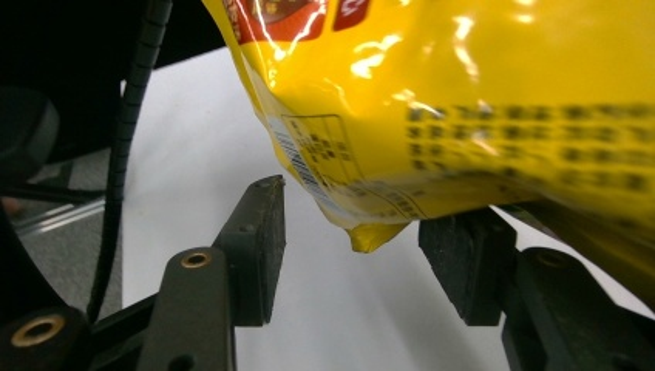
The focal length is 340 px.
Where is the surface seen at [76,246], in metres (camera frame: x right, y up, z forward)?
(-0.759, -0.186, 1.010)

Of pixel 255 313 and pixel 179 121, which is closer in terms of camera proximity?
pixel 255 313

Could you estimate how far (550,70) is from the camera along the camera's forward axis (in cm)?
4.1

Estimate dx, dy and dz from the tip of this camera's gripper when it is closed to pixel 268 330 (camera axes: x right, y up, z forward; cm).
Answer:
(-3.6, -6.1, 4.4)

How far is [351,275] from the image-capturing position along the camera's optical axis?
0.549 feet

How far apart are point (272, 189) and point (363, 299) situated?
87 millimetres

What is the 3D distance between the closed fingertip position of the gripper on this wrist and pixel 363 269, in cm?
6.7

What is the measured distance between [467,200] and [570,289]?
0.084ft

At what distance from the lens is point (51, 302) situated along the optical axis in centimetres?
29.1

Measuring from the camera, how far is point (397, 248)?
173mm

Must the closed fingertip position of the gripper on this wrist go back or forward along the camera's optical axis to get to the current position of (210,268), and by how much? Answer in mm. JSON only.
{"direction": "back", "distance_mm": 46}

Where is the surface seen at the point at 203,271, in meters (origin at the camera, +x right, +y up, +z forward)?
(-0.024, -0.017, 0.066)

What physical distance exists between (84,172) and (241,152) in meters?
1.23

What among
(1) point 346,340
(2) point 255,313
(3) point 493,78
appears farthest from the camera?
(1) point 346,340

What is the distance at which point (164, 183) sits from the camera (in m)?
0.22

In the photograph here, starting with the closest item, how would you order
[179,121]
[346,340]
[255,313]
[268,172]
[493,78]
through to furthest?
[493,78] → [255,313] → [346,340] → [268,172] → [179,121]

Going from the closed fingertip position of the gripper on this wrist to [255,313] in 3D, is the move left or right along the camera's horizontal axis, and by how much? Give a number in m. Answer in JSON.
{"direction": "left", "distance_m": 0.025}

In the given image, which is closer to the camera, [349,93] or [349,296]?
[349,93]

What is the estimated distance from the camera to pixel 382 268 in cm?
16.8

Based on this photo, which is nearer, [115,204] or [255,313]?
[255,313]

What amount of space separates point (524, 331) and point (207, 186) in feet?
0.63

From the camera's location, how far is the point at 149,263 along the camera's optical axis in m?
0.19

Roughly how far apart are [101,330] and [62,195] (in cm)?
129.3

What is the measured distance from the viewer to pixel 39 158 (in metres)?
0.18

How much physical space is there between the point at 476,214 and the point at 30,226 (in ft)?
4.66

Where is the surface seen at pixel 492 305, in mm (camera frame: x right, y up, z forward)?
(38, -28, 77)

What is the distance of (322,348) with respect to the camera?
148 mm
